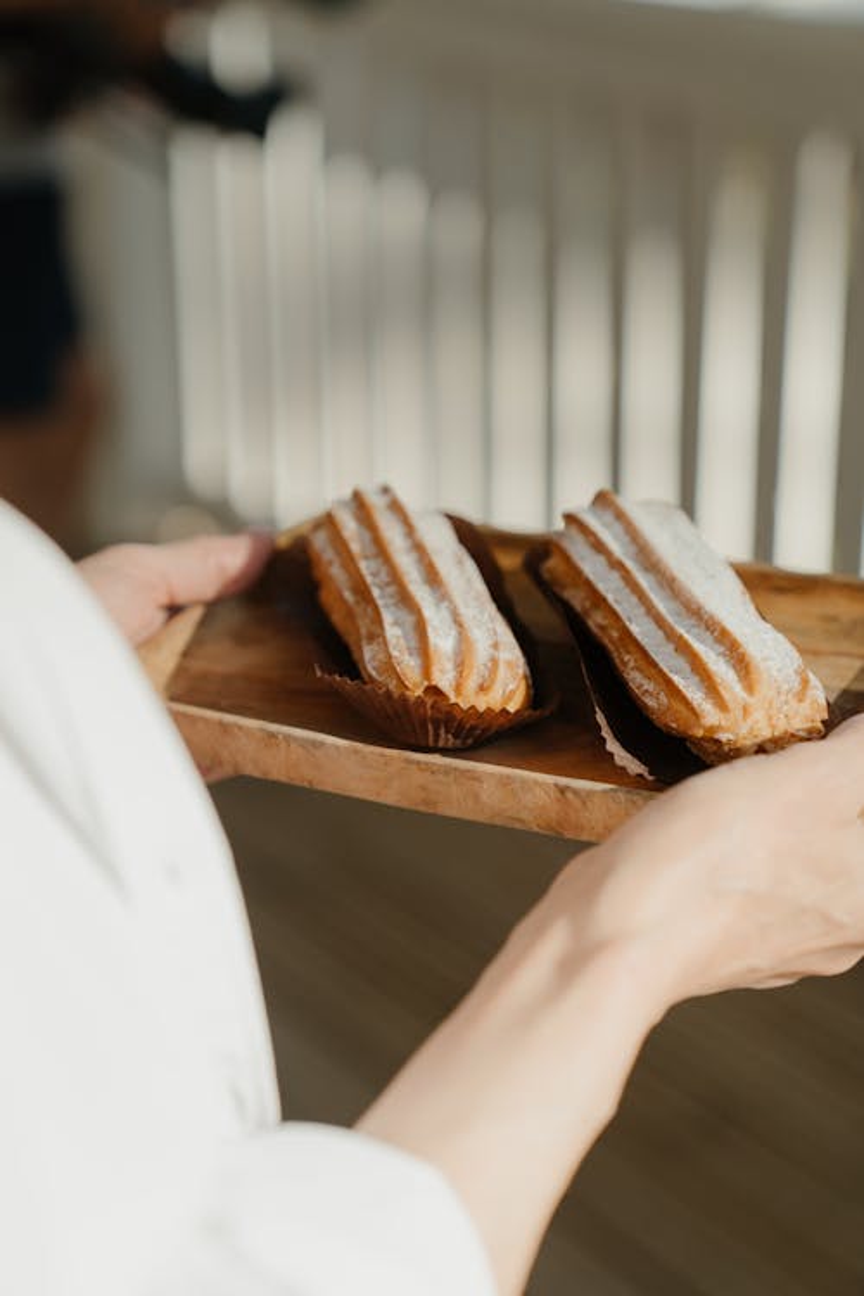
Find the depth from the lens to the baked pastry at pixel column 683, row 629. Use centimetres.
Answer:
approximately 77.0cm
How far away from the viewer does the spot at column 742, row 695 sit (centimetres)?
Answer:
approximately 73.0cm
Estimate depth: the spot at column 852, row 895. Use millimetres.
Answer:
approximately 675mm
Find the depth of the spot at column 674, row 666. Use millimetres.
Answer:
approximately 753mm
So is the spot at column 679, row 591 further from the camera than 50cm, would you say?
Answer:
yes
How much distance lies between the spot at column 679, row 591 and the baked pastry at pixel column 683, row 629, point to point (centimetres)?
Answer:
approximately 2.3cm
